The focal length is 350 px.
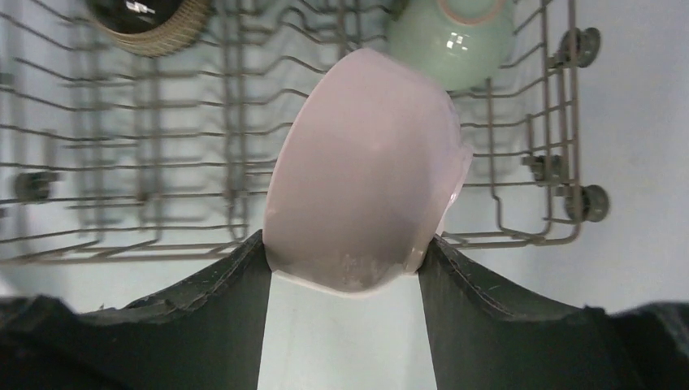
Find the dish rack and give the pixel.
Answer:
(512,238)

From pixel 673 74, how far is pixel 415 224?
40.5 cm

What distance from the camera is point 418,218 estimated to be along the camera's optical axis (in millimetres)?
127

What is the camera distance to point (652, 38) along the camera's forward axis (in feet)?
1.154

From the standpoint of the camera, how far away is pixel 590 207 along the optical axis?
0.855ft

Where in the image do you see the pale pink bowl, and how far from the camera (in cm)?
(366,171), 11.7 cm

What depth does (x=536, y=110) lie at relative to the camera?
1.151 feet

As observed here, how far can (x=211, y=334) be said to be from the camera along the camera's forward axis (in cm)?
7.9

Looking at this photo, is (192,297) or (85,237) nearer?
(192,297)

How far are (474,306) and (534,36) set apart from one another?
1.188 ft

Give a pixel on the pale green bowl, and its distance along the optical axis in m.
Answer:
(451, 36), 0.290 m

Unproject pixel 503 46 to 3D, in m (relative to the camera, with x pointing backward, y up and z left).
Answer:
(-0.310, 0.133, -0.139)

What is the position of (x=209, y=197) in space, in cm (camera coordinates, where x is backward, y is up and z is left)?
(-34.3, -0.2, 13.6)

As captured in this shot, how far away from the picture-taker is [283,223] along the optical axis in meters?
0.122

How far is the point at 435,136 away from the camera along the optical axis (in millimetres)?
129

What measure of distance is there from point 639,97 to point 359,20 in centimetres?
29.5

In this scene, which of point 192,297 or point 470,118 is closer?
point 192,297

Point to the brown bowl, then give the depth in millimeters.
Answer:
(150, 16), 288 millimeters

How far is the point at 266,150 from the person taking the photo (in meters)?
0.342

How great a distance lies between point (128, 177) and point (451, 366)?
0.347 metres

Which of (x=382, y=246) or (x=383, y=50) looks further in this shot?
(x=383, y=50)
